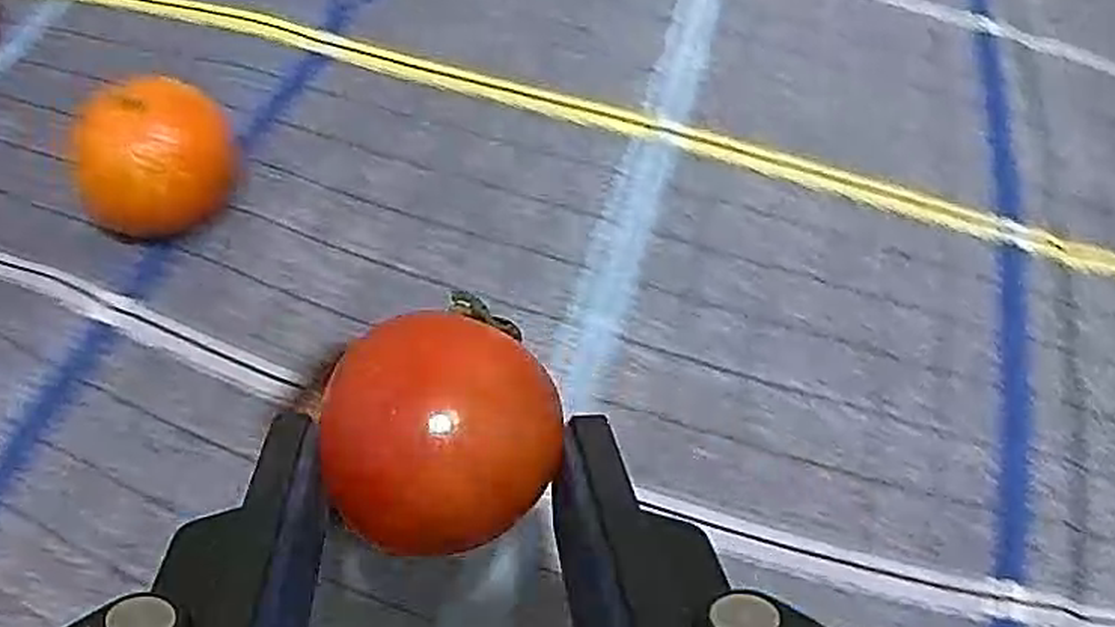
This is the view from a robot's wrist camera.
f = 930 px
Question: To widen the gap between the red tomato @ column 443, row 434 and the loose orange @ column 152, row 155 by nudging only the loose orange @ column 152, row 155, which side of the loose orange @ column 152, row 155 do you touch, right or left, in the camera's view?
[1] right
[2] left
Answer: 1

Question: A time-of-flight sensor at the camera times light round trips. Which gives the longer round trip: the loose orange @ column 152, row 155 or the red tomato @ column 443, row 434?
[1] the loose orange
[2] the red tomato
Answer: 1

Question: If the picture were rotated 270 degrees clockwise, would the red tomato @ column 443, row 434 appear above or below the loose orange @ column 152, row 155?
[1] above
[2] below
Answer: 1

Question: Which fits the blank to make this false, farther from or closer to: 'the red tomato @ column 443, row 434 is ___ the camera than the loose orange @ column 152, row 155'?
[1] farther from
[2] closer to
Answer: 1

